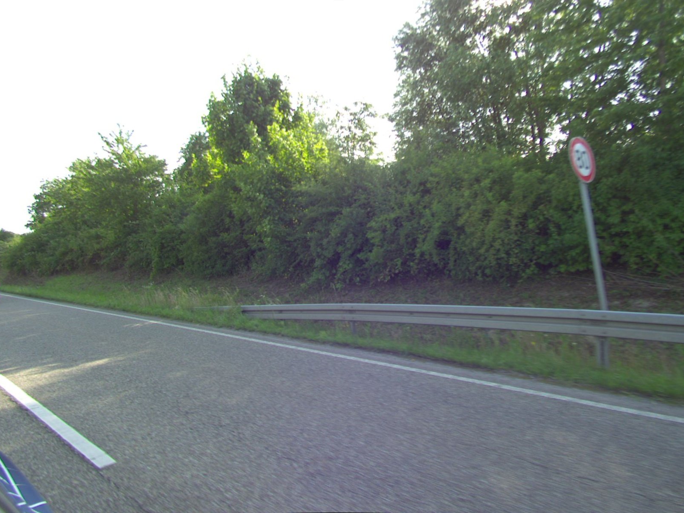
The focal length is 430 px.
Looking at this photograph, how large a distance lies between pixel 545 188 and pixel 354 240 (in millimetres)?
5090

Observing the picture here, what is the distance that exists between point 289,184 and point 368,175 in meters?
3.27

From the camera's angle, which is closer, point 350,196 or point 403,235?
point 403,235

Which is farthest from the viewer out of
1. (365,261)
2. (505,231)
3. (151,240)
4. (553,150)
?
(151,240)

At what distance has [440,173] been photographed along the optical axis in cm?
1194

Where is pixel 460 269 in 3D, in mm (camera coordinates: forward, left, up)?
(10545, -2919, -303)

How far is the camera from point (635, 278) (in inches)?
339

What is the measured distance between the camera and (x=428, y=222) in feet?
37.0

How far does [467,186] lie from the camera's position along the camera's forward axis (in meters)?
10.6

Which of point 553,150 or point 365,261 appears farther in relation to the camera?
point 365,261

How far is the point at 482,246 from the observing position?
9.79m

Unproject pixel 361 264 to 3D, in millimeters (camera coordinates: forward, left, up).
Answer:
(12772, -575, -240)

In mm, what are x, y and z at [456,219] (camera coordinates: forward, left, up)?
(10543, -2827, 889)

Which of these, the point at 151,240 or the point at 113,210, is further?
the point at 113,210

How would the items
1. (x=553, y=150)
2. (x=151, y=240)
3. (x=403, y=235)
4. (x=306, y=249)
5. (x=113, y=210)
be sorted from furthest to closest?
(x=113, y=210), (x=151, y=240), (x=306, y=249), (x=403, y=235), (x=553, y=150)

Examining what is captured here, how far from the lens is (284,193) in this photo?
47.2ft

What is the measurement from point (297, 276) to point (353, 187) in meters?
3.77

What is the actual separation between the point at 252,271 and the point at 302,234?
4.26 m

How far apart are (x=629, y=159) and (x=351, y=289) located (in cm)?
728

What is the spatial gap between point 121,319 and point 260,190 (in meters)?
5.58

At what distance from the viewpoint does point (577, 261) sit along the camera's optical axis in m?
9.17

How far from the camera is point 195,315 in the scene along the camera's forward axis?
10866 millimetres

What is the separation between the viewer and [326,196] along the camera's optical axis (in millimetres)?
12470
